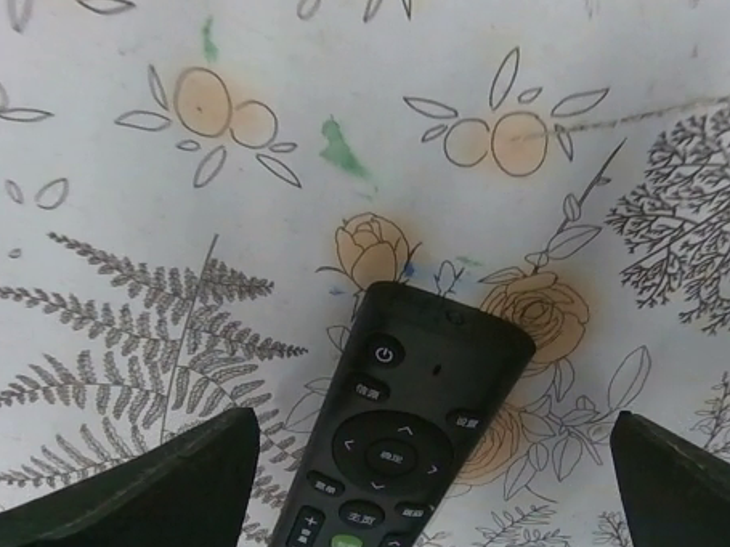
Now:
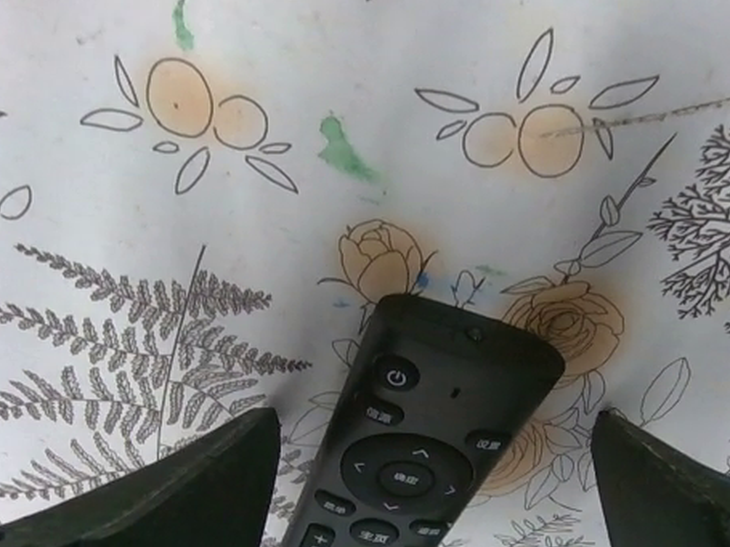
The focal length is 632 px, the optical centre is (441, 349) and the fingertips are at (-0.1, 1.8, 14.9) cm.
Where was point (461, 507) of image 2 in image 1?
[442, 490]
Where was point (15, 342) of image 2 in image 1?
[38, 326]
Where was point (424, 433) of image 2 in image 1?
[408, 411]
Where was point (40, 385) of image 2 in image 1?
[58, 369]
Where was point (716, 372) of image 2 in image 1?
[674, 361]
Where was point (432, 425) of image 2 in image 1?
[416, 402]
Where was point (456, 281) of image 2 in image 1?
[438, 271]
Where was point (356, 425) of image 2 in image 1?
[347, 403]
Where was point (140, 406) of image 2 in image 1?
[148, 391]
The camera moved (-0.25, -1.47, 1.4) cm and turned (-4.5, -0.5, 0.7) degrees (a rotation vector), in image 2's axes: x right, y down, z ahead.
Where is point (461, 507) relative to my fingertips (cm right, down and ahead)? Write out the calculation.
In image 1: (442, 490)
Lens distortion: small
With the camera's turn undone = (442, 490) rotated by (4.5, 0.5, -0.7) degrees = (449, 439)
Shift in y = 439 - 507 = -68 px
Pixels from centre = 439 - 349 = 90 px
Depth = (focal length * move down - pixels from centre * move ahead) / shift = (632 * (-1.47) - 90 * 1.4) / (-68) = (-929.04 - 126) / (-68) = -1055.04 / (-68) = 15.5 cm
Right of the camera = (x - centre x) * depth / focal length = (461 - 441) * 15.5 / 632 = 0.5 cm
Down from the camera = (y - centre y) * depth / focal length = (507 - 349) * 15.5 / 632 = 3.9 cm
From the fingertips = (right, down, depth) - fingertips = (0.5, 3.9, 15.5) - (-0.1, 1.8, 14.9) = (0.6, 2.1, 0.6) cm
If I closed now, would that point be between the fingertips? no
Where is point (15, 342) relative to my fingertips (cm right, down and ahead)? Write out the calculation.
In image 1: (38, 326)
Lens distortion: small
With the camera's turn undone = (38, 326) rotated by (4.5, 0.5, -0.7) degrees = (43, 281)
Shift in y = 281 - 342 = -61 px
Pixels from centre = 281 - 349 = -68 px
Depth = (focal length * move down - pixels from centre * move ahead) / shift = (632 * (-1.47) - (-68) * 1.4) / (-61) = (-929.04 - (-95.2)) / (-61) = -833.84 / (-61) = 13.7 cm
Right of the camera: about -9.4 cm
Down from the camera: about -0.1 cm
From the fingertips = (right, down, depth) - fingertips = (-9.4, -0.1, 13.7) - (-0.1, 1.8, 14.9) = (-9.3, -1.9, -1.2) cm
If I closed now, would that point be between the fingertips? no
